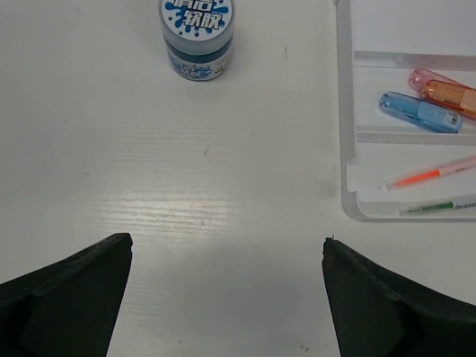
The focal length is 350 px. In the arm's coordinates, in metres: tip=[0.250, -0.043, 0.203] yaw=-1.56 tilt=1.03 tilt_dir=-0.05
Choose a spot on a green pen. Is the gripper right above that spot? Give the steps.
Green pen: at (475, 200)
Where the gripper would land: (214, 249)
Gap right in the image ≈ 0.266 m
Gap up in the image ≈ 0.051 m
Image right, in the arm's axes = (cos(yaw), sin(yaw)) = (cos(-1.56), sin(-1.56)) = (0.011, -1.000)
Image up, in the arm's axes = (-sin(yaw), cos(yaw)) = (1.000, 0.011)
Move = gap right × image right + gap up × image up = 0.266 × (0.011, -1.000) + 0.051 × (1.000, 0.011) = (0.054, -0.265) m
Goal = tip + move = (0.250, -0.043) + (0.054, -0.265) = (0.304, -0.308) m
Distance to move = √(0.054² + (-0.265)²) = 0.270 m
Lined up (within 0.02 m)? 0.270 ≥ 0.02, so no
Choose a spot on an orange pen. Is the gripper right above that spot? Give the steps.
Orange pen: at (457, 165)
Where the gripper would land: (214, 249)
Gap right in the image ≈ 0.249 m
Gap up in the image ≈ 0.087 m
Image right, in the arm's axes = (cos(yaw), sin(yaw)) = (cos(-1.56), sin(-1.56)) = (0.011, -1.000)
Image up, in the arm's axes = (-sin(yaw), cos(yaw)) = (1.000, 0.011)
Move = gap right × image right + gap up × image up = 0.249 × (0.011, -1.000) + 0.087 × (1.000, 0.011) = (0.090, -0.248) m
Goal = tip + move = (0.250, -0.043) + (0.090, -0.248) = (0.340, -0.291) m
Distance to move = √(0.090² + (-0.248)²) = 0.264 m
Lined up (within 0.02 m)? 0.264 ≥ 0.02, so no
